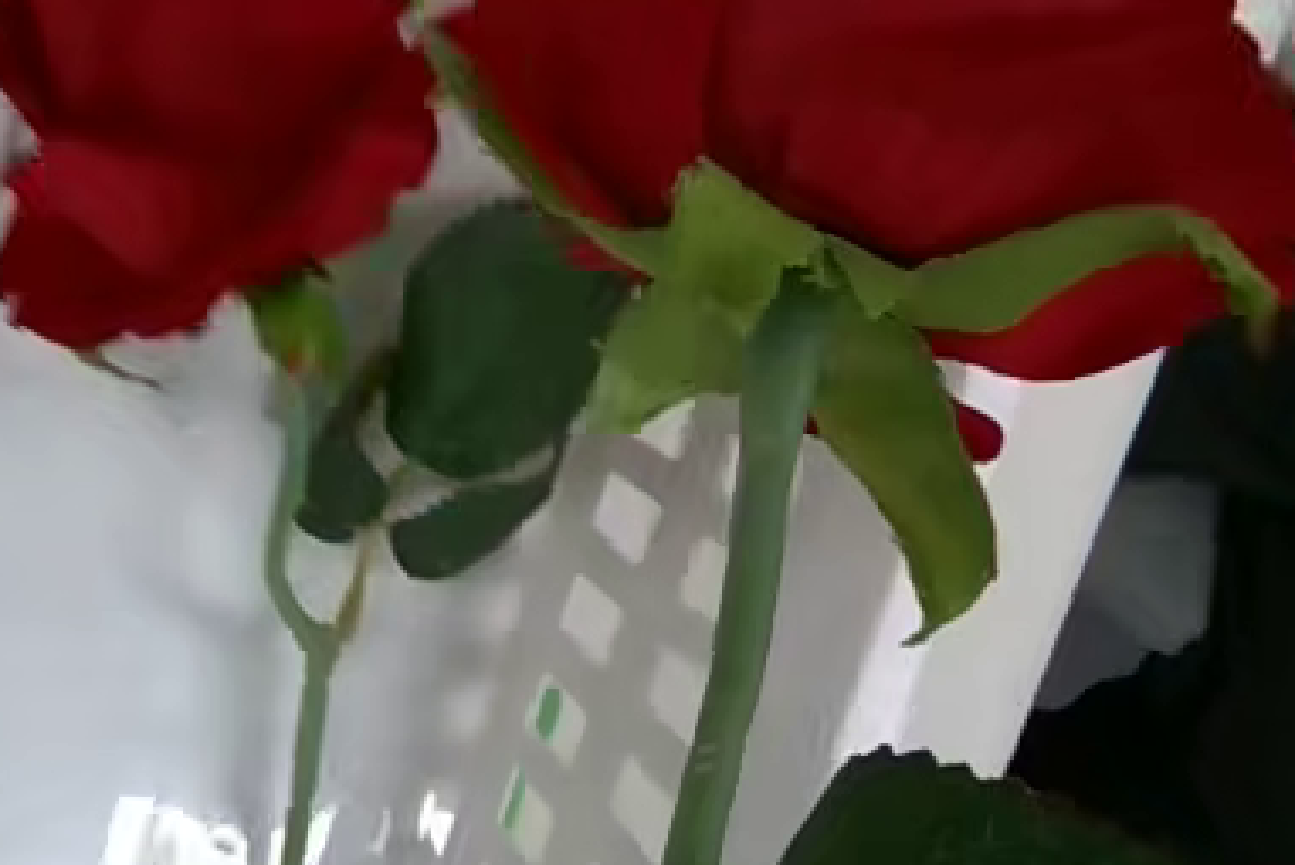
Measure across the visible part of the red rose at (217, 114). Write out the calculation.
Physical size ≈ 6.1 cm
Edge pixels: (32, 127), (427, 101)
Apparent size = √((427 − 32)² + (127 − 101)²) = 396 px
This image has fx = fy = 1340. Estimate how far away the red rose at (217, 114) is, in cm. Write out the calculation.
Depth = focal length × physical size ÷ apparent size = 1340 × 6.1 ÷ 396 = 20.6 cm
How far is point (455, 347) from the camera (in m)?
0.280
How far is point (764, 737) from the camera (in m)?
0.268
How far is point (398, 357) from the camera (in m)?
0.285
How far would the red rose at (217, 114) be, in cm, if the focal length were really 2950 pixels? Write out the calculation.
Depth = focal length × physical size ÷ apparent size = 2950 × 6.1 ÷ 396 = 45.4 cm
